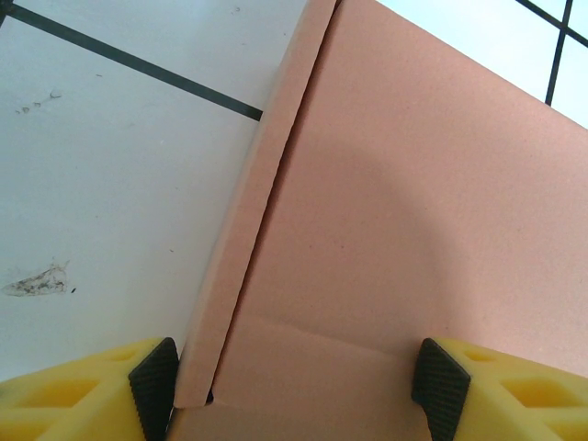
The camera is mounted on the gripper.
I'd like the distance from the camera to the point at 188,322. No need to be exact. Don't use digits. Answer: Eleven centimetres.
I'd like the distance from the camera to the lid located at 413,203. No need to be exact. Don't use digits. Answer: Nine centimetres.
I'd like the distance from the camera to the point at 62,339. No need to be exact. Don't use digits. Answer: Ten centimetres.
